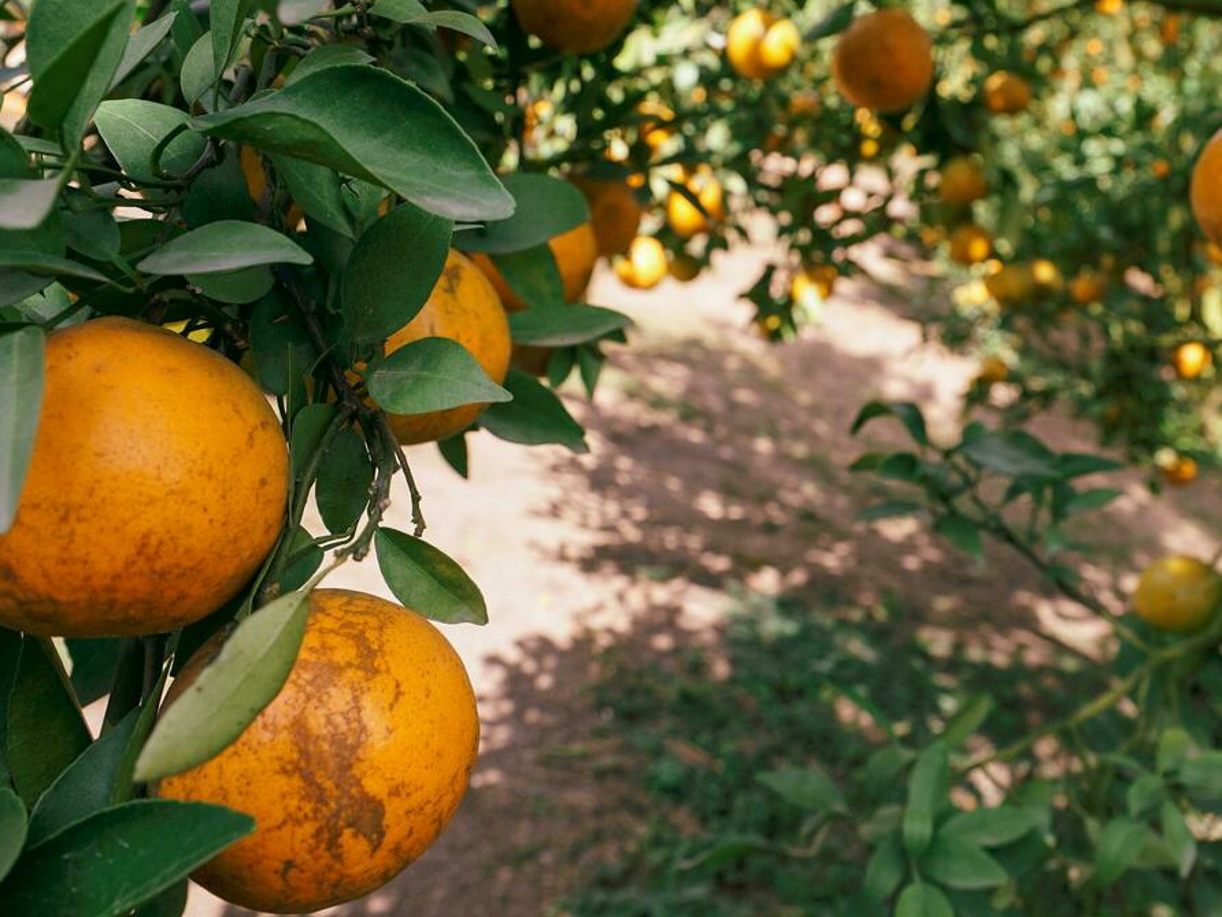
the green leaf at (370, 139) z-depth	0.24 meters
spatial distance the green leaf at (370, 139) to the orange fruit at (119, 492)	0.08 meters
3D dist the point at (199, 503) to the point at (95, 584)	0.02 meters
